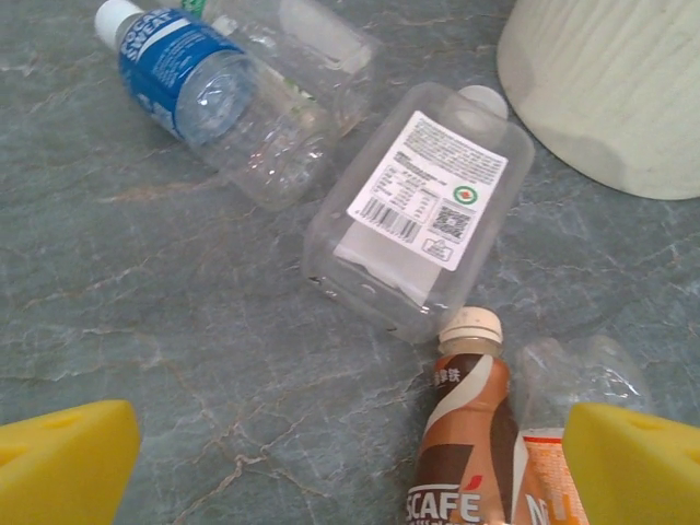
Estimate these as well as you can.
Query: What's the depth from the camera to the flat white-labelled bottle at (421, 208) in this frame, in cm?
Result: Roughly 22.2 cm.
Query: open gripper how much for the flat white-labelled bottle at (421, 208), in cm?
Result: Roughly 8.3 cm.
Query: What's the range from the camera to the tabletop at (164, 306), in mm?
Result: Roughly 230 mm.
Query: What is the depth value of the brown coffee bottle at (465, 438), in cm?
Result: Roughly 18.2 cm.
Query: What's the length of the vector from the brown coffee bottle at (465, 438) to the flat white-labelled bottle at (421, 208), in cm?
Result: Roughly 11.1 cm.
